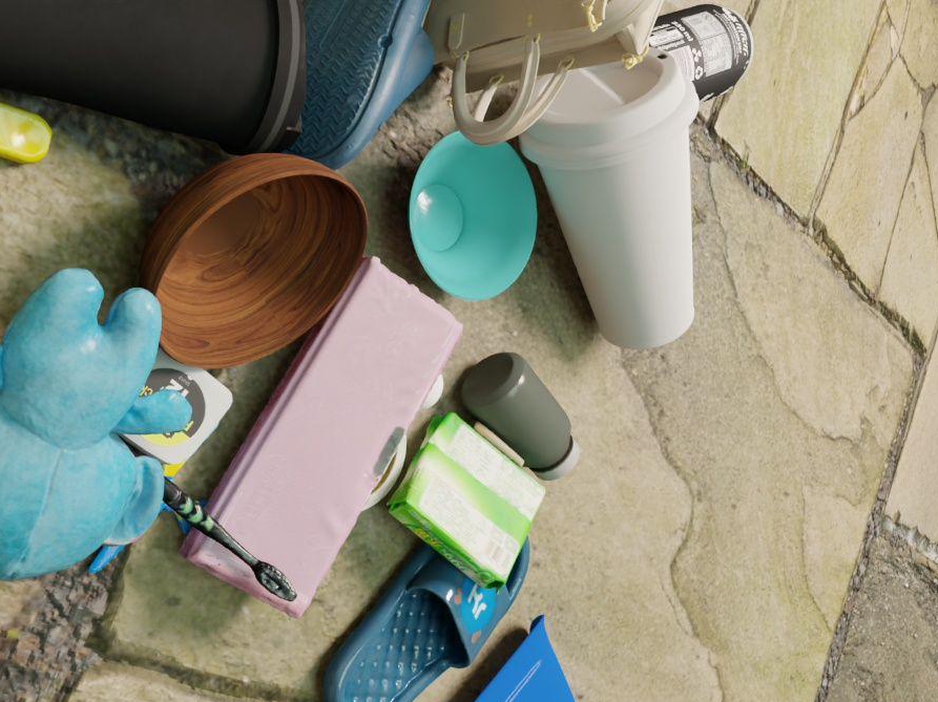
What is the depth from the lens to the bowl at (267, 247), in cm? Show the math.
Edge pixels: (141, 260), (362, 260)
Actual size across the view ≈ 13.3 cm
Apparent size = 362 - 141 = 221 px
Focal length ≈ 960 px
Distance from the camera = focal length * actual size / apparent size = 960 * 13.3 / 221 = 57.8 cm
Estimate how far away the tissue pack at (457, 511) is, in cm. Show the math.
Edge pixels: (413, 457), (523, 544)
Actual size across the view ≈ 10.6 cm
Apparent size = sqrt((523 - 413)^2 + (544 - 457)^2) = 140 px
Distance from the camera = focal length * actual size / apparent size = 960 * 10.6 / 140 = 72.7 cm
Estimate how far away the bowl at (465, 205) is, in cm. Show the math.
Edge pixels: (461, 133), (461, 298)
Actual size across the view ≈ 12.2 cm
Apparent size = 298 - 133 = 165 px
Distance from the camera = focal length * actual size / apparent size = 960 * 12.2 / 165 = 71.0 cm
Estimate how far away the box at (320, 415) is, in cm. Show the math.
Edge pixels: (416, 289), (236, 588)
Actual size across the view ≈ 23.3 cm
Apparent size = sqrt((416 - 236)^2 + (588 - 289)^2) = 349 px
Distance from the camera = focal length * actual size / apparent size = 960 * 23.3 / 349 = 64.1 cm
